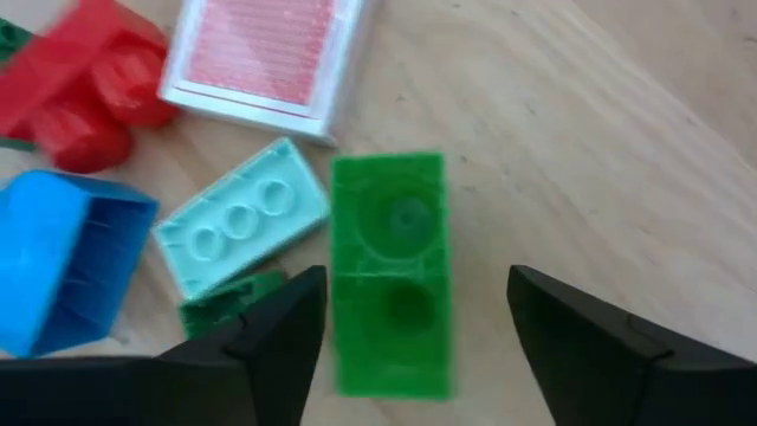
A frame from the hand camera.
From this photo, how wide is the green block located at (390, 249)? Reply in plain English.
The green block located at (390, 249) has a width of 3.0cm.
Okay, and how long is the green block located at (390, 249)? Reply in plain English.
The longest measurement of the green block located at (390, 249) is around 6.3cm.
